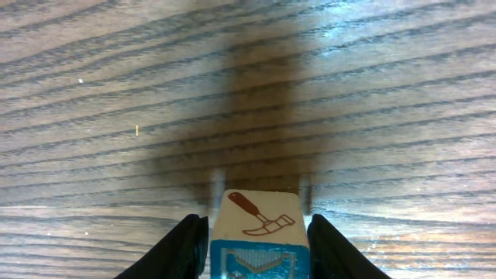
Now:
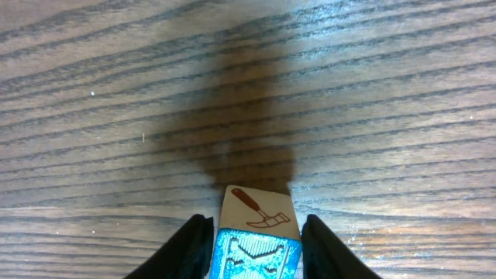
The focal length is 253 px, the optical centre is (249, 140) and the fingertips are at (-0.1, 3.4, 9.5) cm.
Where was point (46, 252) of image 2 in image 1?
[37, 254]
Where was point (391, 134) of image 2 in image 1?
[420, 125]
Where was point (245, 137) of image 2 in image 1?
[249, 129]
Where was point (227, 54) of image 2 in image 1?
[229, 33]
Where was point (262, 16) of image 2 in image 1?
out of view
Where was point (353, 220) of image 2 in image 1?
[374, 225]
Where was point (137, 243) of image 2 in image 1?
[133, 247]
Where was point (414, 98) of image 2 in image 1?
[449, 82]
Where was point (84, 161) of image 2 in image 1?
[74, 156]
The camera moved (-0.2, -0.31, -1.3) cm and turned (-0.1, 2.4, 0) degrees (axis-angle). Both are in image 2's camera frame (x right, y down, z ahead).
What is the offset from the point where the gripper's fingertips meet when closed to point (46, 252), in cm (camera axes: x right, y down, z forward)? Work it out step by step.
Match in image 1: (37, 254)
Lens distortion: small
With the camera's turn undone = (37, 254) rotated by (0.1, -2.4, 0) degrees = (18, 258)
Disparity in x = 18 - 46 = -28 px
Pixels from centre = 18 - 249 = -231 px
Depth = (focal length * move right - pixels from centre * move ahead) / disparity = (253 * (-0.2) - (-231) * (-1.3)) / (-28) = (-50.6 - 300.3) / (-28) = -350.9 / (-28) = 12.5 cm
Right of the camera ≈ -10.2 cm
Down from the camera ≈ 5.6 cm
From the fingertips = (right, down, depth) - fingertips = (-10.2, 5.6, 12.5) - (-0.1, 3.4, 9.5) = (-10.1, 2.2, 3.0) cm
Between the fingers? no
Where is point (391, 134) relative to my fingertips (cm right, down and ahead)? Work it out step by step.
Match in image 1: (420, 125)
Lens distortion: small
With the camera's turn undone = (420, 125) rotated by (0.1, -2.4, 0) degrees = (405, 125)
Disparity in x = 405 - 391 = 14 px
Pixels from centre = 405 - 249 = 156 px
Depth = (focal length * move right - pixels from centre * move ahead) / disparity = (253 * (-0.2) - 156 * (-1.3)) / 14 = (-50.6 - (-202.8)) / 14 = 152.2 / 14 = 10.9 cm
Right of the camera = (x - centre x) * depth / focal length = (391 - 249) * 10.9 / 253 = 6.1 cm
Down from the camera = (y - centre y) * depth / focal length = (134 - 140) * 10.9 / 253 = -0.3 cm
From the fingertips = (right, down, depth) - fingertips = (6.1, -0.3, 10.9) - (-0.1, 3.4, 9.5) = (6.2, -3.7, 1.4) cm
Between the fingers? no
